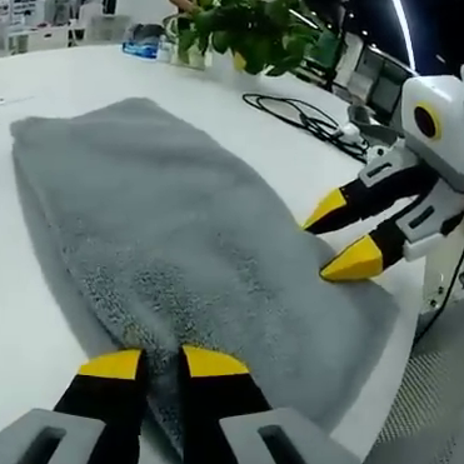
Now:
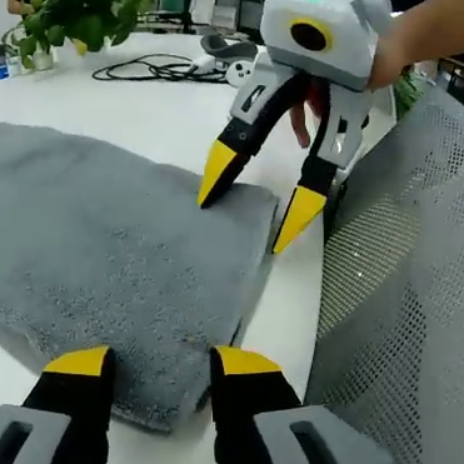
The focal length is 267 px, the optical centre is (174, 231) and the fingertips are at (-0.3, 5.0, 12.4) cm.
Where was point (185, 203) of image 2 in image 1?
[310, 265]
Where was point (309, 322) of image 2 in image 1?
[377, 425]
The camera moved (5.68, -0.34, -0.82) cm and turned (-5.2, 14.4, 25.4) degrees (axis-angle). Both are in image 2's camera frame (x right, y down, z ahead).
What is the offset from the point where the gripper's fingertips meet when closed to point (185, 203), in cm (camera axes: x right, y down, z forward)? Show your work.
Same point in image 1: (310, 265)
Lens distortion: too large to triangulate
Depth by eye ~ 19.4 cm
Right of the camera = (x - centre x) * depth / focal length = (185 - 174) * 19.4 / 267 = 0.8 cm
Down from the camera = (y - centre y) * depth / focal length = (203 - 231) * 19.4 / 267 = -2.0 cm
From the fingertips = (right, down, depth) - fingertips = (0.8, -2.0, 19.4) - (-0.3, 5.0, 12.4) = (1.1, -7.0, 7.0) cm
Between the fingers? no
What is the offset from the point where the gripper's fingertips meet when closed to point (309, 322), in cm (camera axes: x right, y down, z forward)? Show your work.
Same point in image 1: (377, 425)
Lens distortion: too large to triangulate
Depth by eye ~ 14.9 cm
Right of the camera ~ 8.7 cm
Down from the camera ~ 5.9 cm
From the fingertips = (right, down, depth) - fingertips = (8.7, 5.9, 14.9) - (-0.3, 5.0, 12.4) = (9.0, 0.9, 2.5) cm
Between the fingers? no
